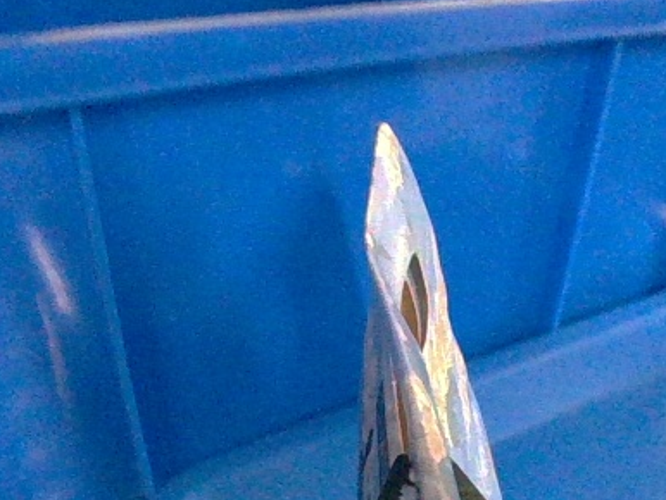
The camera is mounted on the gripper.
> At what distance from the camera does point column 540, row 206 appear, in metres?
0.282
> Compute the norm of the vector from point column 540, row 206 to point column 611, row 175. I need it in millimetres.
39
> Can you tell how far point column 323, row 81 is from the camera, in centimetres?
20.8
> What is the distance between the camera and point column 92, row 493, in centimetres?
23.3
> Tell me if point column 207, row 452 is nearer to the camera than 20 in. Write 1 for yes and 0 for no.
1
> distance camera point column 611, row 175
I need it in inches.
11.6
